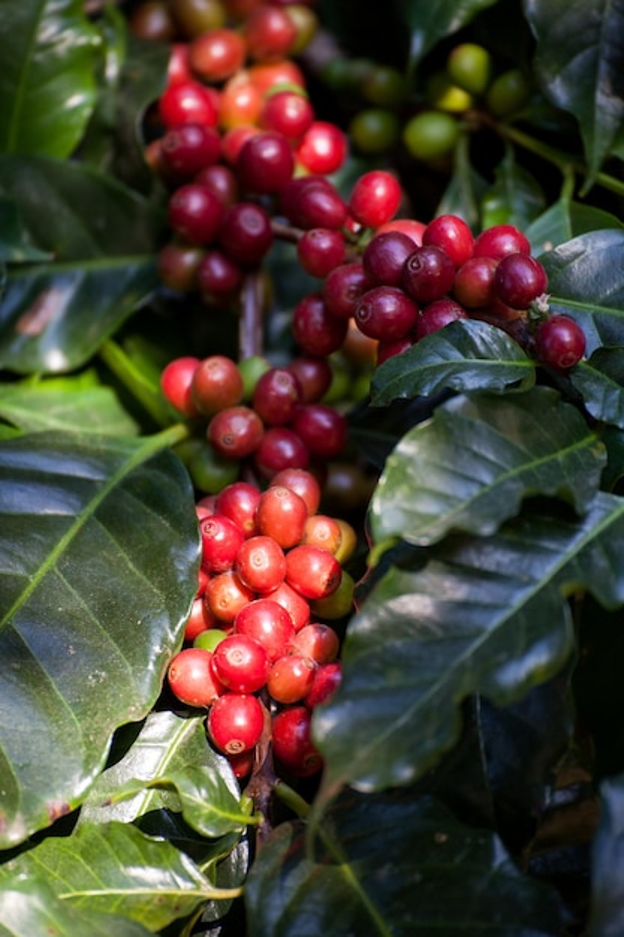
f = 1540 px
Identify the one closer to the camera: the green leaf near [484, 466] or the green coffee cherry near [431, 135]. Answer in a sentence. I'd say the green leaf.
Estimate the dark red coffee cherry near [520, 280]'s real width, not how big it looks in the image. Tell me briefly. Just about 12mm.
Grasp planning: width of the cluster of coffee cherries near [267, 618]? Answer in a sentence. It's about 36mm across.
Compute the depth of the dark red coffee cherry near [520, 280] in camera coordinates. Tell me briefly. 346mm.
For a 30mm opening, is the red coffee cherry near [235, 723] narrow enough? Yes
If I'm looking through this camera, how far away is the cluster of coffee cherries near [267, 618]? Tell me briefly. About 350mm from the camera.
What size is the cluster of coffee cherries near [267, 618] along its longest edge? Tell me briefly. About 72mm, I think.
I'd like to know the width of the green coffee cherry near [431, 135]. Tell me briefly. Around 14mm, I'd say.
